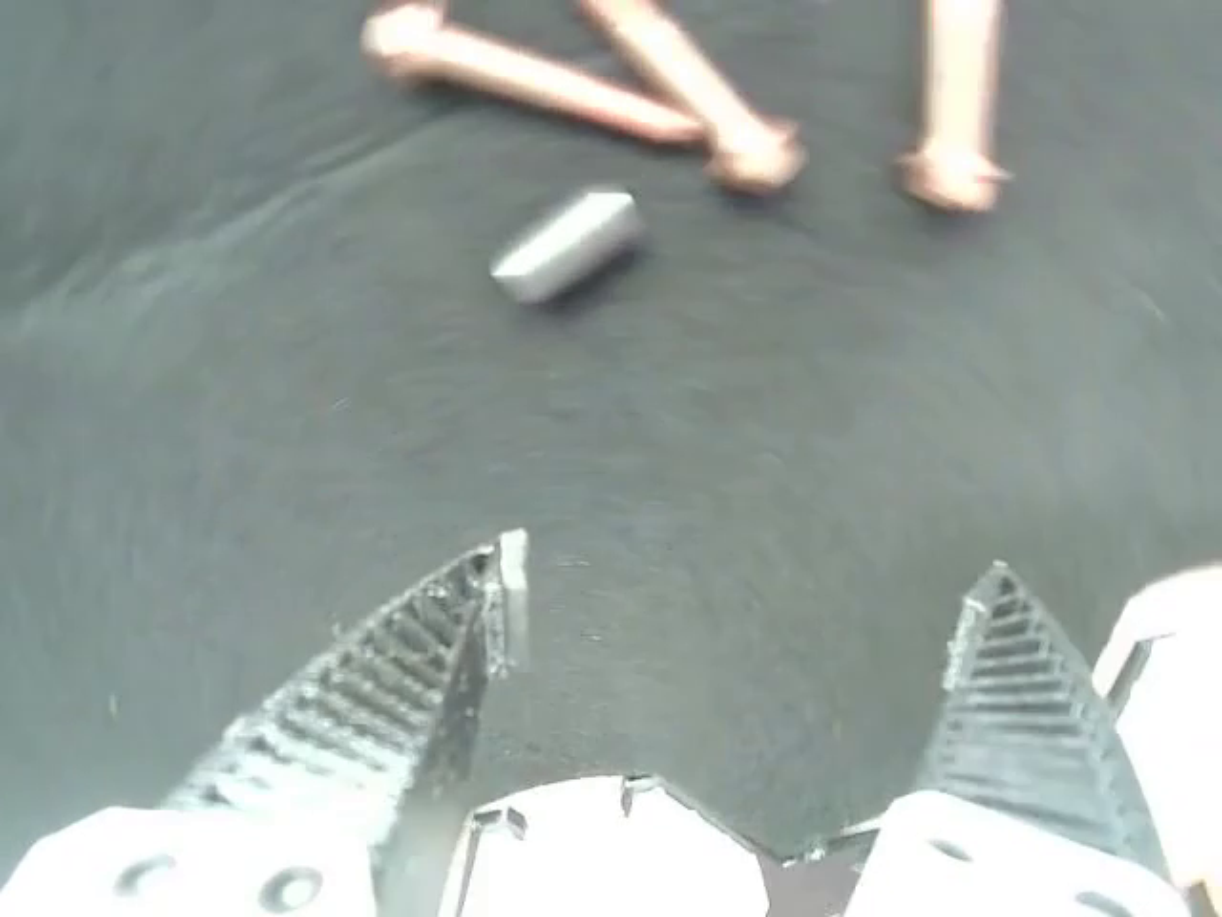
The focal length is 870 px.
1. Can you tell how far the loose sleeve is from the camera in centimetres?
22.6 cm
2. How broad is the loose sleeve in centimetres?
1.8 cm
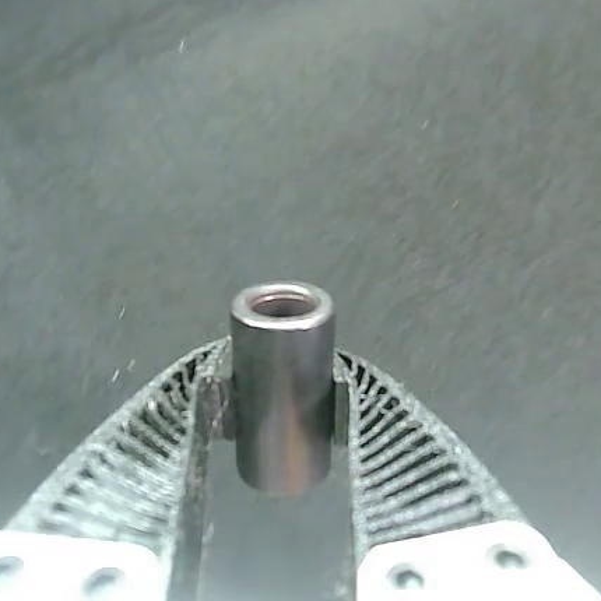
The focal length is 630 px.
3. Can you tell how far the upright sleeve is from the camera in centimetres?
11.3 cm
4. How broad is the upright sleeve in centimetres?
2.0 cm
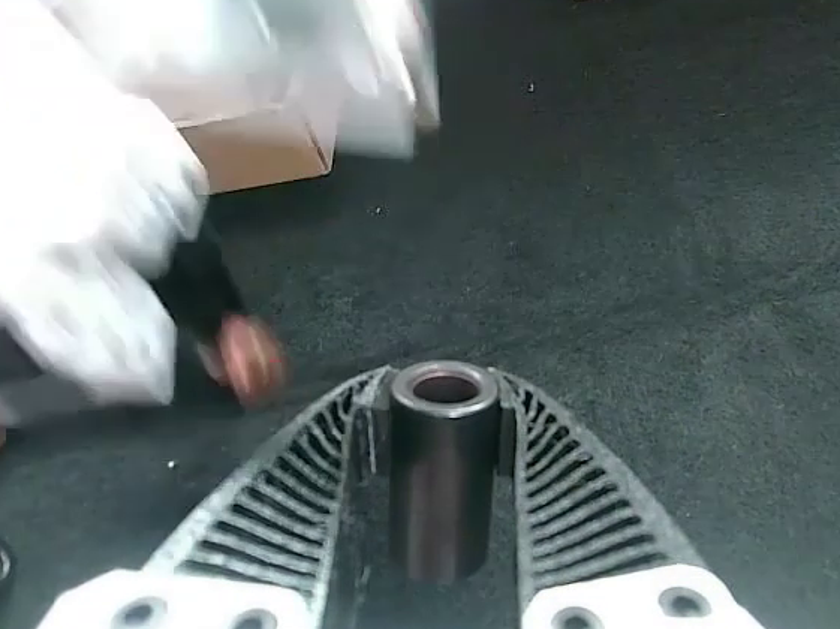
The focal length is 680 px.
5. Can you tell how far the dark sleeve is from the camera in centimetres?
12.0 cm
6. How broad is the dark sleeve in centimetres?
1.9 cm
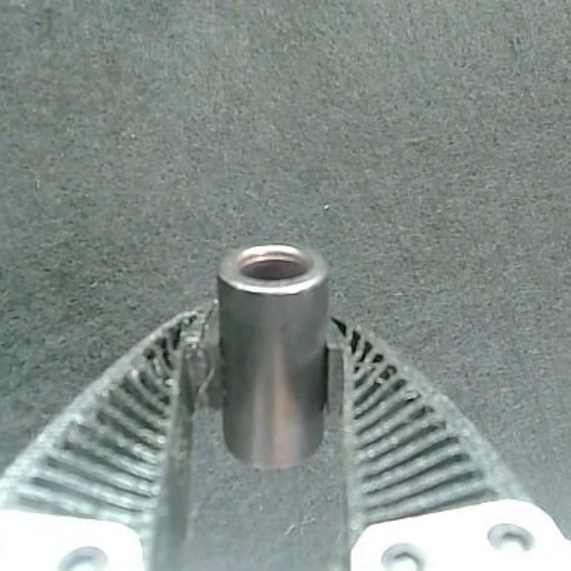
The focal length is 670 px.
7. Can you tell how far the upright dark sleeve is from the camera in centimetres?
11.7 cm
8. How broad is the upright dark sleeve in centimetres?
1.9 cm
